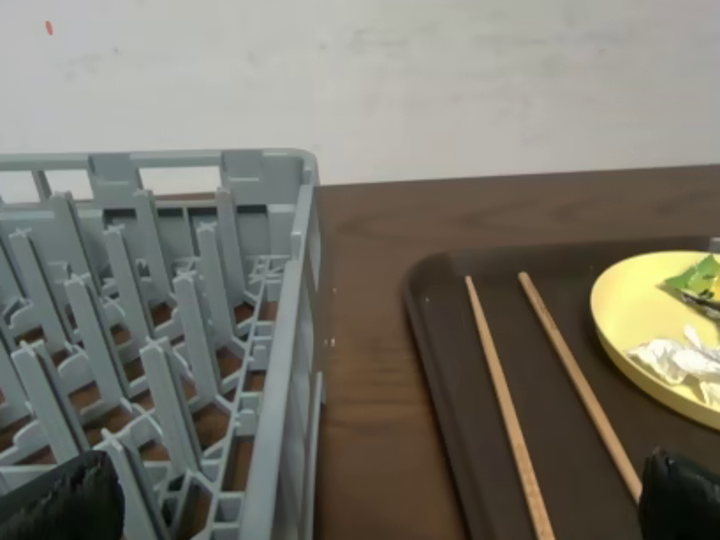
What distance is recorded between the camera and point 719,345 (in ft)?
1.197

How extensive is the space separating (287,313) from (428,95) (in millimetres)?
396

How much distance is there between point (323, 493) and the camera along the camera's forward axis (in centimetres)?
28.3

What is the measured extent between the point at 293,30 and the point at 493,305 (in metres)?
0.319

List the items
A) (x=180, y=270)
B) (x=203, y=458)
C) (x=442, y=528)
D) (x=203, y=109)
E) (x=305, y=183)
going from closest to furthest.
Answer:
(x=442, y=528), (x=203, y=458), (x=305, y=183), (x=180, y=270), (x=203, y=109)

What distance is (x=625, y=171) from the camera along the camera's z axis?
0.631 m

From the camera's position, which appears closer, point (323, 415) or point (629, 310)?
point (323, 415)

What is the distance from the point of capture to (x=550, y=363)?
14.04 inches

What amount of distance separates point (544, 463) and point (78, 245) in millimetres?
343

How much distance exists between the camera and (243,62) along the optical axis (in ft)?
1.792

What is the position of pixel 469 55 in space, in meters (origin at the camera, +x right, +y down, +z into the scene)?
(0.107, -0.210, 0.560)

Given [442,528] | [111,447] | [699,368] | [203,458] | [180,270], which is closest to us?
[111,447]

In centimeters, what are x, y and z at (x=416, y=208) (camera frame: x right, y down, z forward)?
(5.6, -6.1, 56.7)

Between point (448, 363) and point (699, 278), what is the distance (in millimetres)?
202

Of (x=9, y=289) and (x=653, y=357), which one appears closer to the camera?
(x=653, y=357)

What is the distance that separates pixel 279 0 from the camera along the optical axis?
1.711 ft

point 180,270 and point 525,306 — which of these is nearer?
point 525,306

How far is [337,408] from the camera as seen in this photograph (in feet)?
1.092

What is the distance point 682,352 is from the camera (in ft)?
1.066

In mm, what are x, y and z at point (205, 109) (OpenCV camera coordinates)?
(-152, -157, 567)

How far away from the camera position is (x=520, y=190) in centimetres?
59.3

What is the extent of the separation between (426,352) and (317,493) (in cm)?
11.8

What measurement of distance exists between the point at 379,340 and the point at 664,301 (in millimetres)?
209
